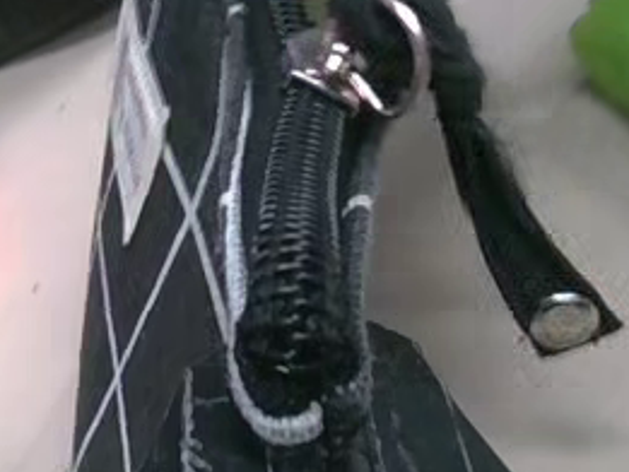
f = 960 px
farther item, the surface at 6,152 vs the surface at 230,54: the surface at 6,152
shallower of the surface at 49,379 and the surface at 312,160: the surface at 312,160
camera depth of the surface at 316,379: 7.2cm
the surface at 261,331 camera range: 7.3cm
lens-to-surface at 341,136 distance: 8.5cm
